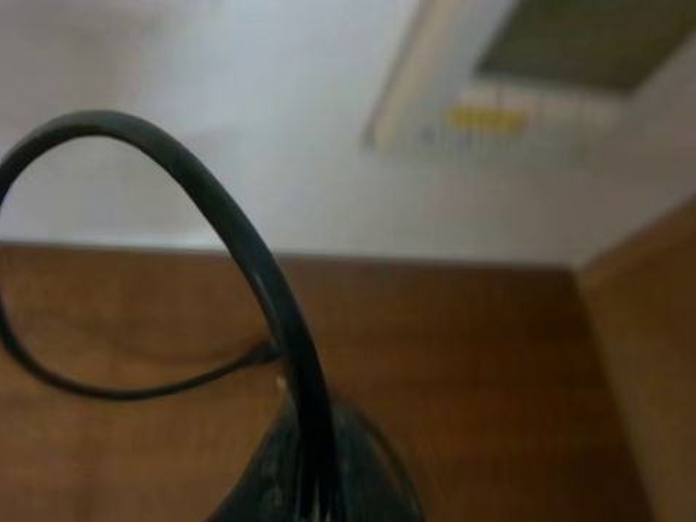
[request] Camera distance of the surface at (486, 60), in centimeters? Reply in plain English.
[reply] The surface at (486, 60) is at a depth of 19.1 cm.
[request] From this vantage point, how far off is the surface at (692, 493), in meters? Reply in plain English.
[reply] The surface at (692, 493) has a depth from the camera of 0.322 m.
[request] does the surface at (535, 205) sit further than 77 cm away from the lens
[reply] no
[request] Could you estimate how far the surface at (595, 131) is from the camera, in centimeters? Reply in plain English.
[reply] Measured from the camera, the surface at (595, 131) is 23.9 cm away.
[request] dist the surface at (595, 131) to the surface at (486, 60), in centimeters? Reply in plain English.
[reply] As the crow flies, the surface at (595, 131) to the surface at (486, 60) is 8.4 cm.
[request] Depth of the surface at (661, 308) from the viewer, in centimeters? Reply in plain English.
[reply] From where the picture was taken, the surface at (661, 308) is about 35.3 cm away.
